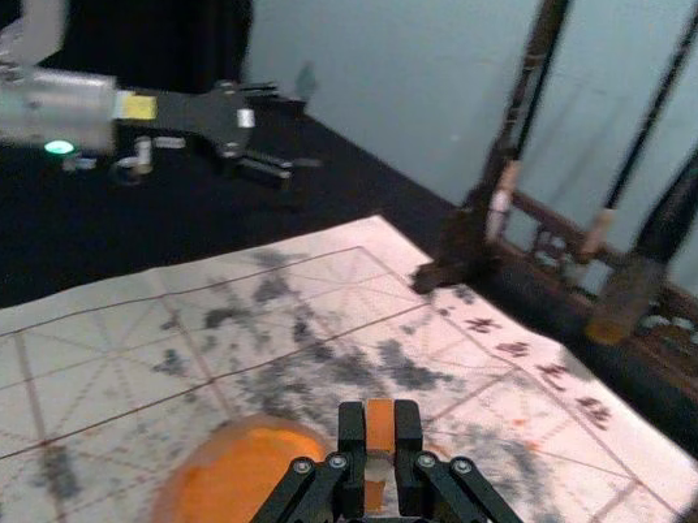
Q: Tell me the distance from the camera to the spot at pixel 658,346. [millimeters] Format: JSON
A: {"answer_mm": 332}
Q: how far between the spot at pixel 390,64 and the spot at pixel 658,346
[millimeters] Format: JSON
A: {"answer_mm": 477}
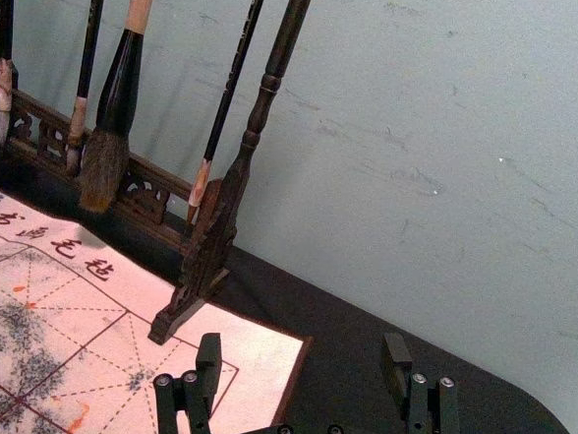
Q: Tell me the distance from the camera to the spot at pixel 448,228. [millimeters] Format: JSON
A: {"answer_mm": 383}
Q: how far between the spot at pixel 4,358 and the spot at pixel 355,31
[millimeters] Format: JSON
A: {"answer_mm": 372}
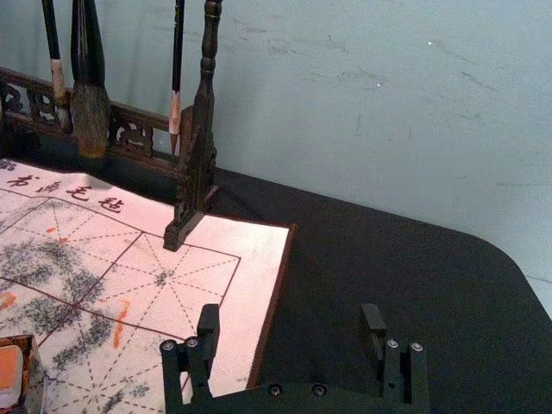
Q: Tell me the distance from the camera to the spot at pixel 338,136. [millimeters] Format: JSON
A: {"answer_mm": 414}
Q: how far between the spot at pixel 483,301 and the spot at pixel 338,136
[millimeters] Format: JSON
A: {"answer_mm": 236}
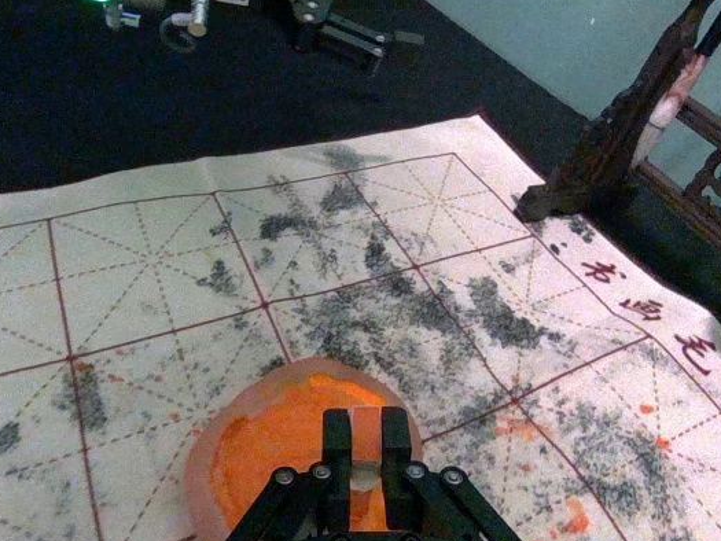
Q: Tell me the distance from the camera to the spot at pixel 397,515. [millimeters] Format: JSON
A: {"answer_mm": 140}
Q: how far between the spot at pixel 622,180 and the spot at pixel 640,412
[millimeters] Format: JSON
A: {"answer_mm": 165}
